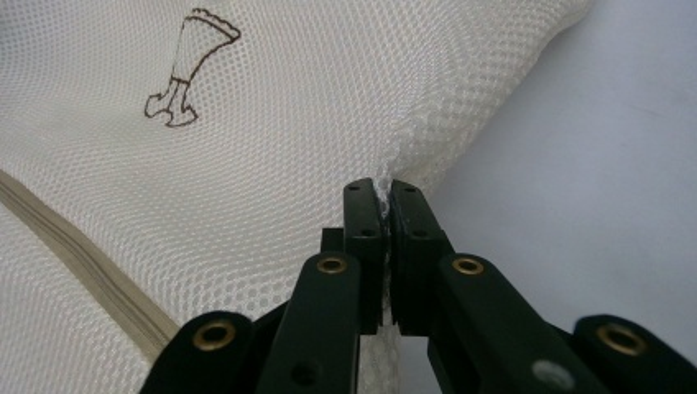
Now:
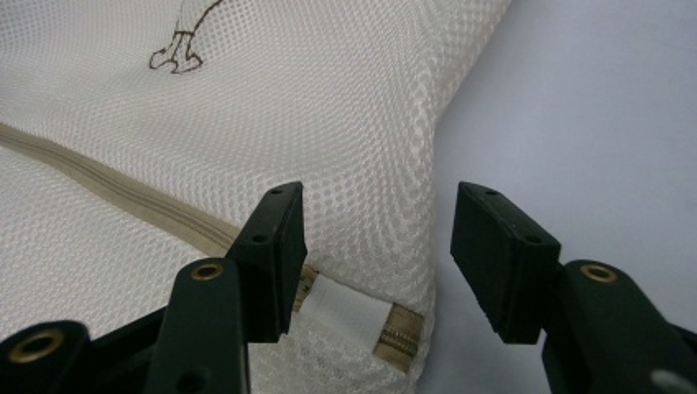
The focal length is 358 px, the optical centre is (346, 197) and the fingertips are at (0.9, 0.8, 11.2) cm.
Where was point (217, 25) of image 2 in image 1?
[214, 75]
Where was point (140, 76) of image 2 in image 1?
[133, 124]
